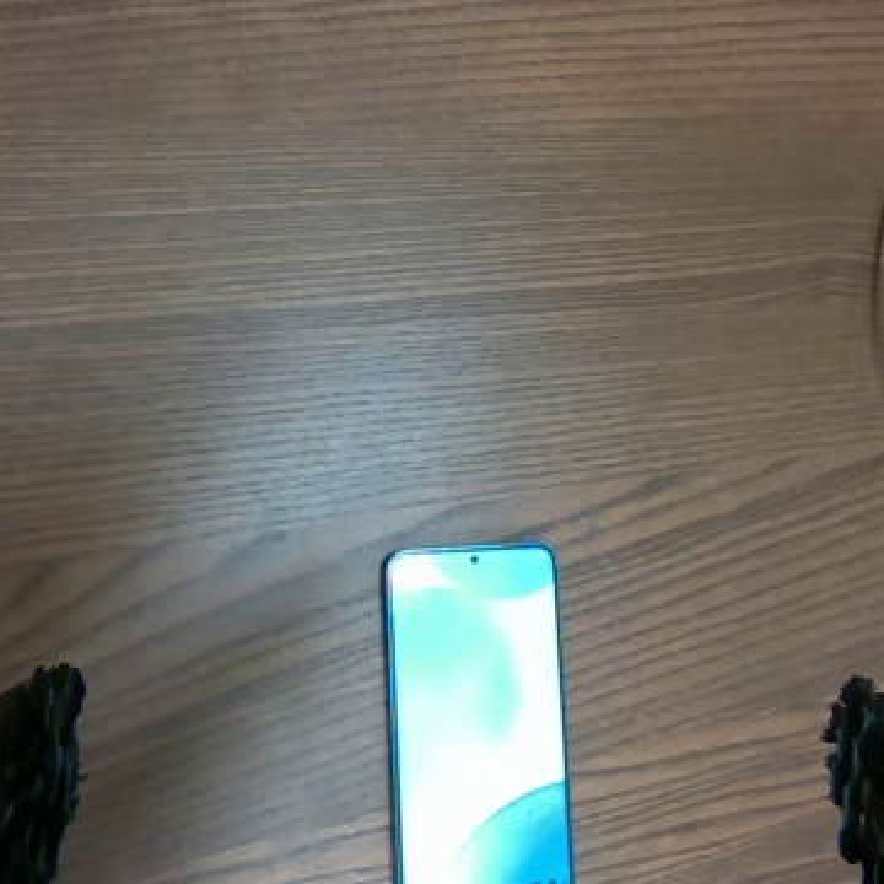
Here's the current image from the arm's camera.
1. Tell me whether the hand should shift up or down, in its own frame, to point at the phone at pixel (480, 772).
Down.
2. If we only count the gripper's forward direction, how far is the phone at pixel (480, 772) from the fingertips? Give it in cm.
16.5 centimetres.
